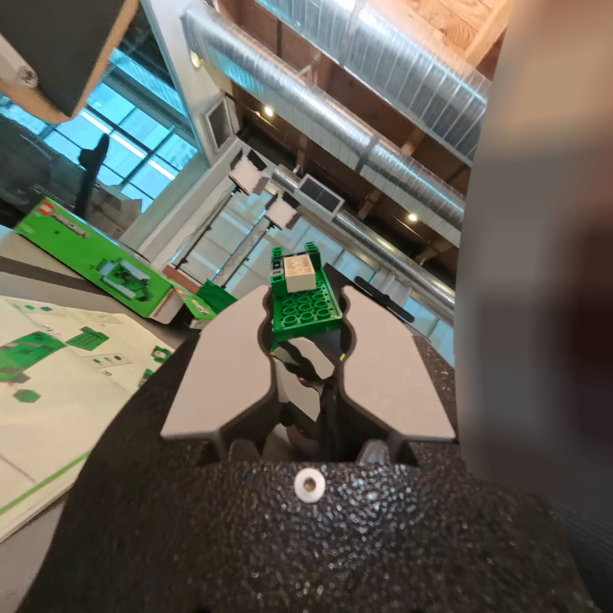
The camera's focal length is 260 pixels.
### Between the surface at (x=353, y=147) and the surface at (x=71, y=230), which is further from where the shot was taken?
The surface at (x=353, y=147)

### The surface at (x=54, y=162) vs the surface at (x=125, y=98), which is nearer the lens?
The surface at (x=54, y=162)

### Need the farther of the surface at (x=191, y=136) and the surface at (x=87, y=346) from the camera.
The surface at (x=191, y=136)

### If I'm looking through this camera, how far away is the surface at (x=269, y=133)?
About 421 centimetres

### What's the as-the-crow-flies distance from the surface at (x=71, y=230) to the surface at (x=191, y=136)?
About 513 centimetres

